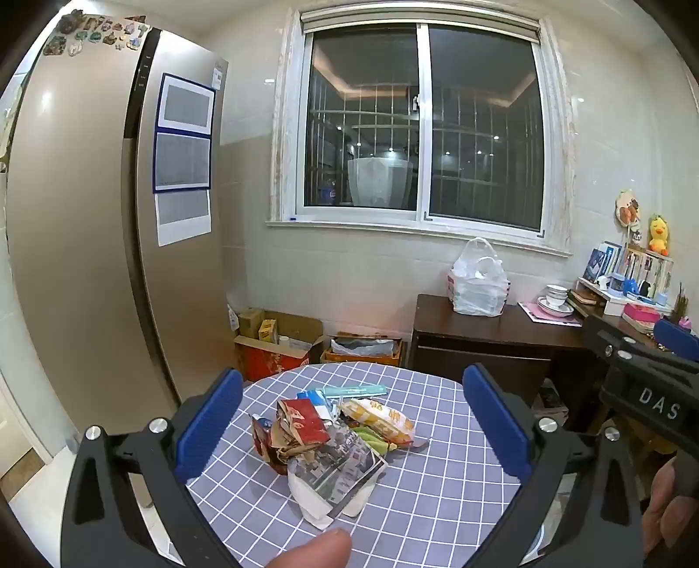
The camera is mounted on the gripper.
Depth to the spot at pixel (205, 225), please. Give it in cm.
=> Maybe 96.6 cm.
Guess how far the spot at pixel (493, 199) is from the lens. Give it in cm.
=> About 117.8 cm from the camera.
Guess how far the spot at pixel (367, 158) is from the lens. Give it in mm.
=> Maybe 1339 mm.
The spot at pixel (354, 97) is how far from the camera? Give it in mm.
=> 1216 mm or so.
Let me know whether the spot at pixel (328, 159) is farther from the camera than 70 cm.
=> yes
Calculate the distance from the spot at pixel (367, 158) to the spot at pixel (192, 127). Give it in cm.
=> Roughly 91.8 cm in a straight line.
